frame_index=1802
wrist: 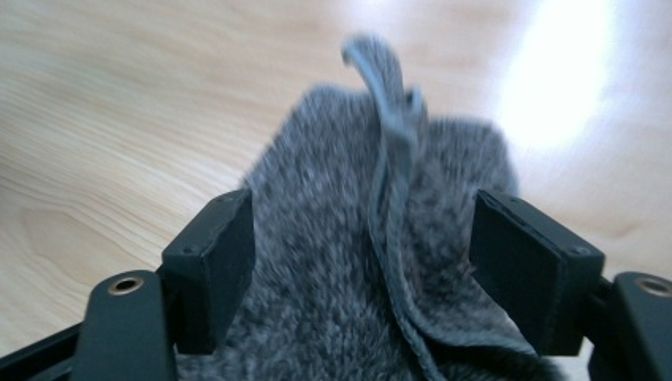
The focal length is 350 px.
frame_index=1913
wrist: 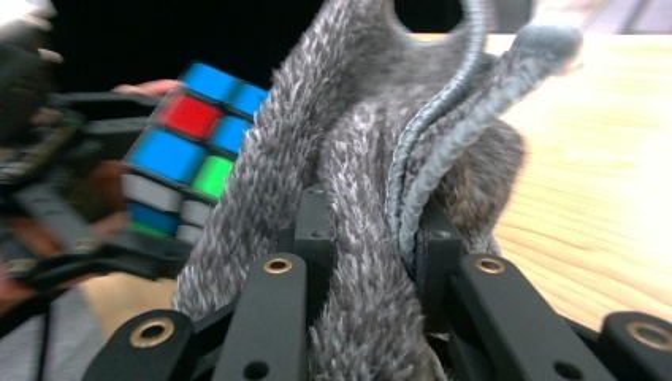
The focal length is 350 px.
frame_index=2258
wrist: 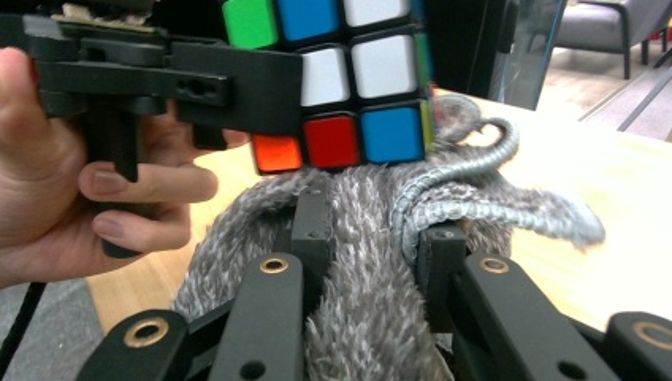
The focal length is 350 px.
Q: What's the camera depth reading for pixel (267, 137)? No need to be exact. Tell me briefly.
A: Maybe 107 mm.
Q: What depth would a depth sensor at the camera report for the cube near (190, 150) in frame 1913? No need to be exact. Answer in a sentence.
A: It's 159 mm away.
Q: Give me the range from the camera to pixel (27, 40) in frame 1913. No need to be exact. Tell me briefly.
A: Approximately 147 mm.
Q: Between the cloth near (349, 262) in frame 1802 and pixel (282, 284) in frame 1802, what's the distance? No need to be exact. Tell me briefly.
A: Roughly 29 mm.
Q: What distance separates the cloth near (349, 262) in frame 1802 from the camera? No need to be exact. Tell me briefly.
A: 143 mm.
